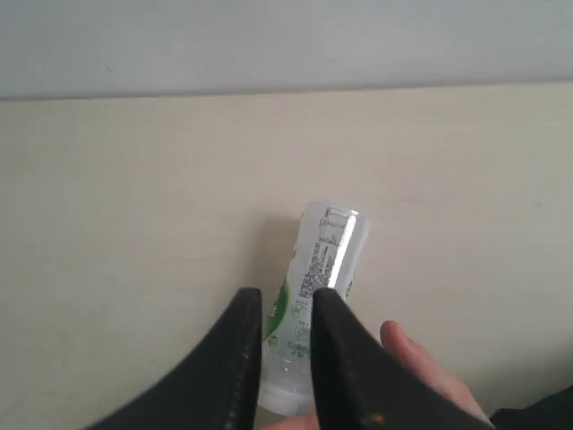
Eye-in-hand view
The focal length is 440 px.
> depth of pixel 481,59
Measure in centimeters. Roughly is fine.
46 centimeters.
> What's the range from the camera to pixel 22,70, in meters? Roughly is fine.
0.51 meters.
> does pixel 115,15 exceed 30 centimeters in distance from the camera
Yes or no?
Yes.
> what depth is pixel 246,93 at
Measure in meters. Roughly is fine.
0.53 meters.
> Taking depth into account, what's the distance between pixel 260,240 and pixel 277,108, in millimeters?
165 millimeters.
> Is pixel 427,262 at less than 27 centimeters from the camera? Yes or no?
No.
